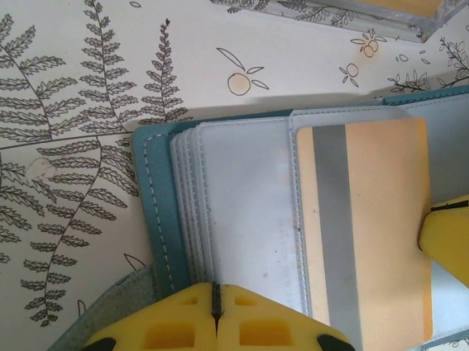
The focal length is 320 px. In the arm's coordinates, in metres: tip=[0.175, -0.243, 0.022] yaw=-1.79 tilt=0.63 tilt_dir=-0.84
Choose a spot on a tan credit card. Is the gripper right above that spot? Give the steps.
Tan credit card: at (387, 275)
Where the gripper would land: (202, 291)
Error right in the picture ≈ 0.064 m
Error up in the picture ≈ 0.001 m
Picture right, in the arm's axes = (cos(yaw), sin(yaw)) = (cos(-1.79), sin(-1.79)) = (-0.217, -0.976)
Picture up, in the arm's axes = (-sin(yaw), cos(yaw)) = (0.976, -0.217)
Move = error right × picture right + error up × picture up = 0.064 × (-0.217, -0.976) + 0.001 × (0.976, -0.217) = (-0.013, -0.063) m
Goal = tip + move = (0.175, -0.243) + (-0.013, -0.063) = (0.162, -0.306) m
Length of the move = √((-0.013)² + (-0.063)²) = 0.064 m
Lined up (within 0.02 m)? 0.064 ≥ 0.02, so no
